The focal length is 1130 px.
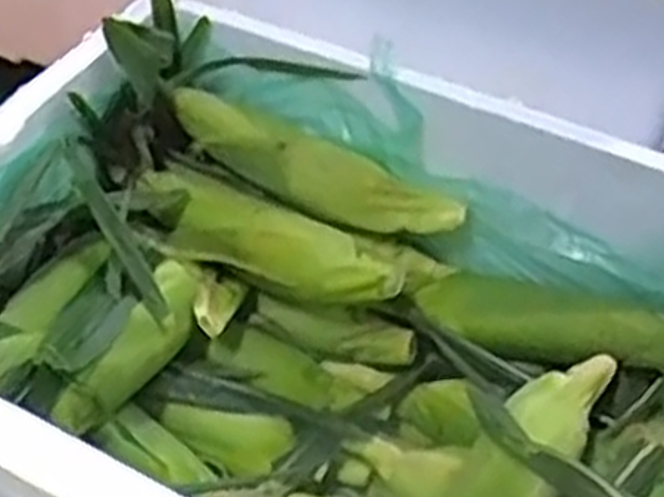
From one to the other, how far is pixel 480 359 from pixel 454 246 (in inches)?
4.19

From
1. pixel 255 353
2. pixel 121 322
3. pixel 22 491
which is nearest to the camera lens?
pixel 22 491

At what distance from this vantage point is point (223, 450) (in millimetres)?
860

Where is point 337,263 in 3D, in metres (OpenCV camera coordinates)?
(0.004, 0.012, 0.875)

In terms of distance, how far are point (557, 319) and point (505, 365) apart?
0.183 ft

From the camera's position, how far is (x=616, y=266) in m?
0.87

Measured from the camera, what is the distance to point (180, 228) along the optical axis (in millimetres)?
915

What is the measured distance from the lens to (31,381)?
728 millimetres

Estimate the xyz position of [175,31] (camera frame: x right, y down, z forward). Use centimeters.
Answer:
(-13.1, -18.3, 94.1)

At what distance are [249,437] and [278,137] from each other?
236 mm

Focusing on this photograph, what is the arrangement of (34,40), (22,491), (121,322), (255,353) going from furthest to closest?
(34,40) → (255,353) → (121,322) → (22,491)

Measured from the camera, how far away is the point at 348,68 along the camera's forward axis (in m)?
0.89

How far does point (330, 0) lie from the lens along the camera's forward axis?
3.219 feet

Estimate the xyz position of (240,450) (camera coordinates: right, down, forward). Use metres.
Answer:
(-0.070, 0.154, 0.863)

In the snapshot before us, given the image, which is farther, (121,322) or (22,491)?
(121,322)

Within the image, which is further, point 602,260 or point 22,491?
point 602,260

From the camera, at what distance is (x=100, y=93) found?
0.89 meters

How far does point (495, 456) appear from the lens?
2.475 ft

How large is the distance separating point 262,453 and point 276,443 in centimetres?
1.3

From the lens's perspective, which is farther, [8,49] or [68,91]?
[8,49]

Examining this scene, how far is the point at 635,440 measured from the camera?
30.44 inches

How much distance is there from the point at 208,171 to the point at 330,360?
0.19 metres

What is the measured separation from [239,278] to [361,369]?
129mm
